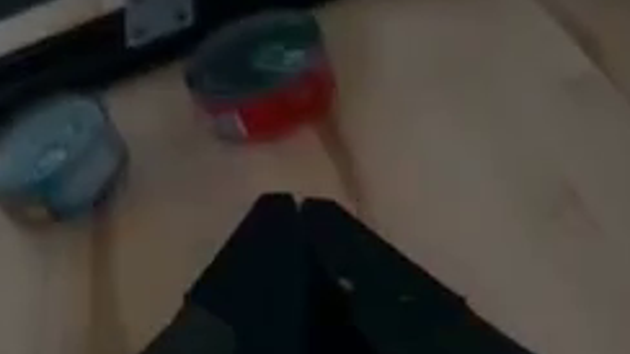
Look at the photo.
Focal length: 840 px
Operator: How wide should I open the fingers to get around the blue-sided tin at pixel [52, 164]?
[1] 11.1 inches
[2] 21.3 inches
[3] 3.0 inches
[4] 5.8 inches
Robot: [3]
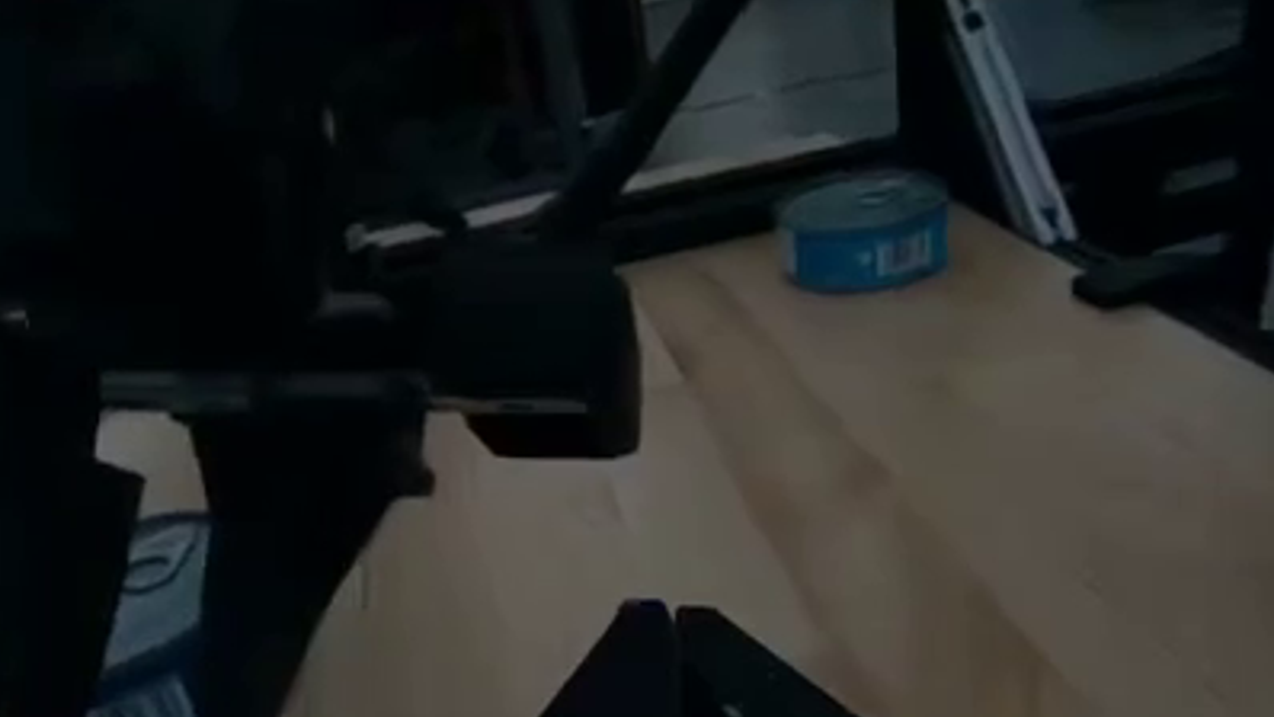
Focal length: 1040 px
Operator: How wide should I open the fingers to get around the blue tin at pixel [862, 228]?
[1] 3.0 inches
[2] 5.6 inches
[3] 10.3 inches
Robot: [1]
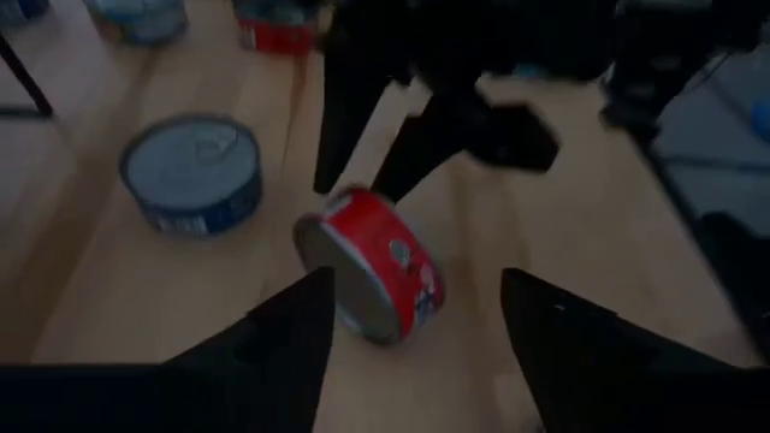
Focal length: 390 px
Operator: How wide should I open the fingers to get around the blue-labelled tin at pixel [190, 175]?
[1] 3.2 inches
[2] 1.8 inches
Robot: [1]
